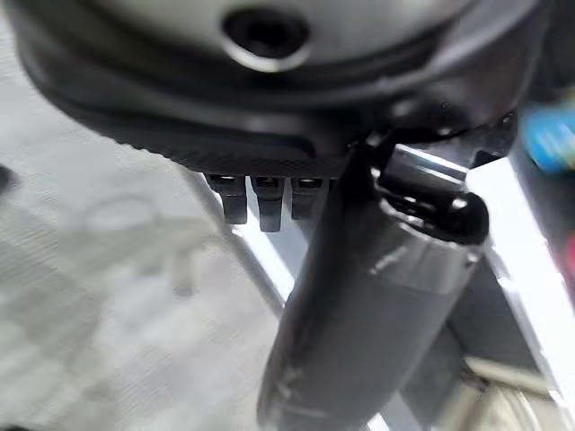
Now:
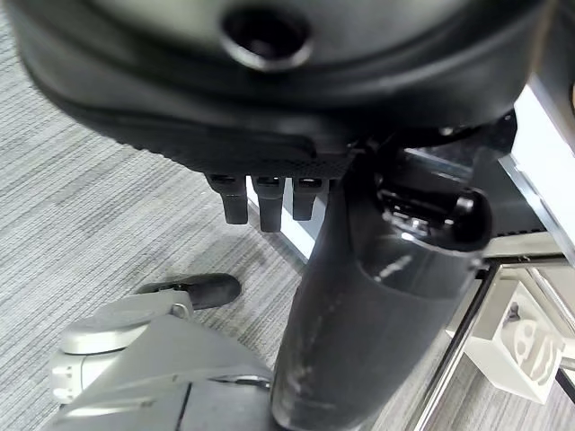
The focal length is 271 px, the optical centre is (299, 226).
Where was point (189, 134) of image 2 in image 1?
on the gripper
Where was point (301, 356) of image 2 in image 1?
on the gripper
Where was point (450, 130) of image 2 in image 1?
on the gripper
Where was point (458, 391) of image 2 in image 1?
out of view
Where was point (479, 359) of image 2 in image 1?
out of view
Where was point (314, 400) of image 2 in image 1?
on the gripper
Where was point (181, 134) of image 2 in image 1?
on the gripper
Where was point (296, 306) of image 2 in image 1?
on the gripper
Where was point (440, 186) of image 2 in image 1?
on the gripper
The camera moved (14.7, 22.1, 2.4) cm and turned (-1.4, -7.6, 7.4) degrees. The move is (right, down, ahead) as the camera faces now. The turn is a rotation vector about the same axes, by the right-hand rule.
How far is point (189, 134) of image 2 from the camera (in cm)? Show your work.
Same point in image 1: it moves with the camera, so can't triangulate
Estimated depth ~ 6.0 cm
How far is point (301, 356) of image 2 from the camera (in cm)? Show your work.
Same point in image 1: it moves with the camera, so can't triangulate
Estimated depth ~ 9.6 cm
